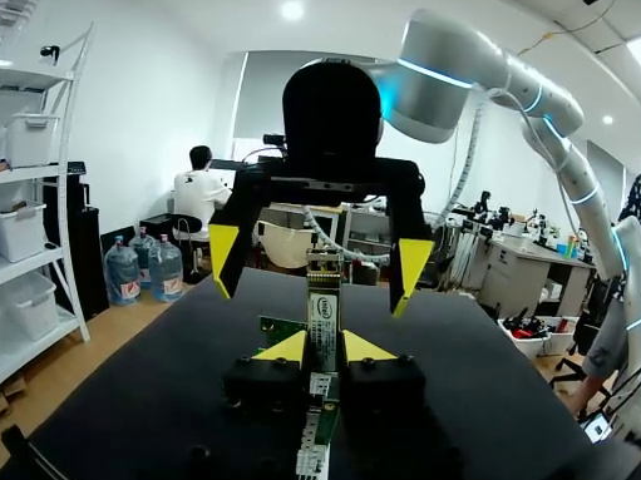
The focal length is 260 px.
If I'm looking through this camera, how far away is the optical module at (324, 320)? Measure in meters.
It's about 0.115 m away.

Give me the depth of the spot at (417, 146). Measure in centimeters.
277.9 cm from the camera.

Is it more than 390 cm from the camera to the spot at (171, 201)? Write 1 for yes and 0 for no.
0

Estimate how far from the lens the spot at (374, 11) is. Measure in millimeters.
It's roughly 1657 mm from the lens.

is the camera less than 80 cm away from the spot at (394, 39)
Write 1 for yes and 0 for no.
0

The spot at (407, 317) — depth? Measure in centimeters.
Estimated at 51.5 cm.

